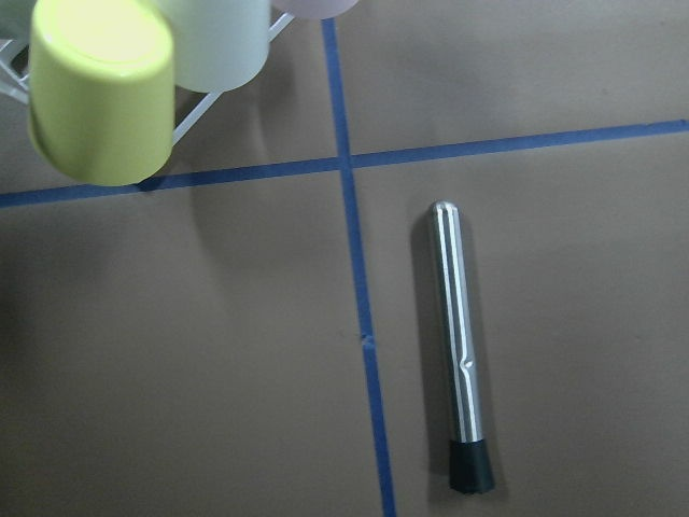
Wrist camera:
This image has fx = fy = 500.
What's the camera depth reading for pixel (192, 123)?

364 mm

Estimate depth: pixel (432, 94).

375 mm

The steel muddler at (458, 357) is how far from the camera?

357 mm

What is the depth value of pixel (566, 217)?

380 mm

What's the distance from my viewpoint to pixel (83, 304)?

360 mm

Let me know the depth of pixel (349, 268).

371 mm

Kindly provide the distance between pixel (432, 94) and the steel muddler at (458, 357).

195 mm

